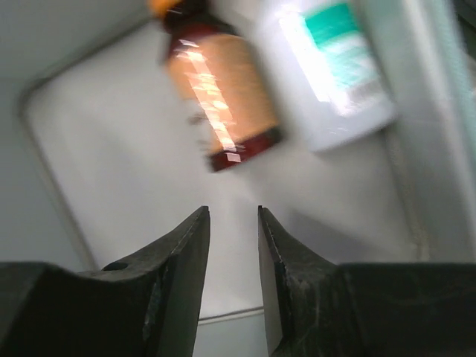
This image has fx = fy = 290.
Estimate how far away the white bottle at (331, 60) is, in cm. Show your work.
Real span ≈ 4.2 cm
Opposite edges: (275, 84), (368, 45)
Apparent span = √((368 - 275)² + (84 - 45)²) = 101 px
Depth = focal length · real span / apparent span = 290 · 4.2 / 101 = 12.1 cm
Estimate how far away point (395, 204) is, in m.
0.164
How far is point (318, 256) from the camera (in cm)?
8.4
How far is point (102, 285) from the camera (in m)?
0.043
